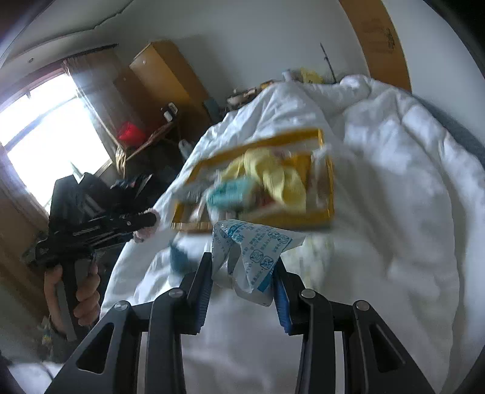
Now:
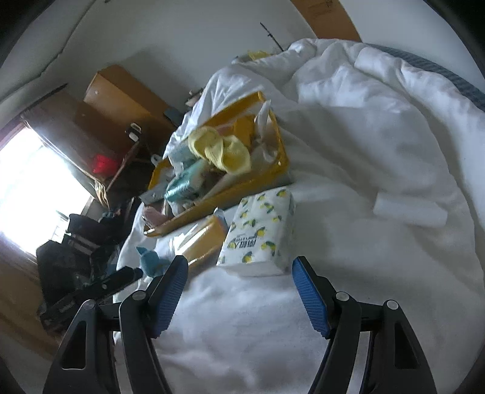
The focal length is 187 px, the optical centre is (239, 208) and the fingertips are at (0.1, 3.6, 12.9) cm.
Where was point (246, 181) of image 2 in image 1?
[295, 217]
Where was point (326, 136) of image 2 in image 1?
[366, 193]
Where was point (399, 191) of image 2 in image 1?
[410, 261]
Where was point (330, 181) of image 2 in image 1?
[360, 237]
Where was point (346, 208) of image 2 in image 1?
[369, 267]
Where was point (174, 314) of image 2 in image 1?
[206, 314]
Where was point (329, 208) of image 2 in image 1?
[357, 264]
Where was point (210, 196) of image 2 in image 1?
[257, 218]
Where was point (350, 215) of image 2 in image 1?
[371, 273]
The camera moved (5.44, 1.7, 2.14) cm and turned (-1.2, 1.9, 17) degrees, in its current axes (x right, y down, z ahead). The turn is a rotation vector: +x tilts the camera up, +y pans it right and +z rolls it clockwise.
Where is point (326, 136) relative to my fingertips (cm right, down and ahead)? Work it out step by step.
Same point in image 1: (366, 193)
Lens distortion: too large to triangulate
Depth by eye ≈ 23.4 cm
Right of the camera ≈ 12.6 cm
Down from the camera ≈ -10.5 cm
Offset = (right, down, depth) − fingertips = (12.6, -10.5, 23.4) − (0.1, 3.6, 12.9) = (12.5, -14.1, 10.5) cm
Between the fingers? no
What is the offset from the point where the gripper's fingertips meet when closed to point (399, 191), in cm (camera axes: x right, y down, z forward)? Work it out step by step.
Same point in image 1: (410, 261)
Lens distortion: too large to triangulate
Depth by eye ≈ 15.6 cm
Right of the camera ≈ 18.5 cm
Down from the camera ≈ -2.0 cm
Offset = (right, down, depth) − fingertips = (18.5, -2.0, 15.6) − (0.1, 3.6, 12.9) = (18.4, -5.6, 2.7) cm
Between the fingers? no
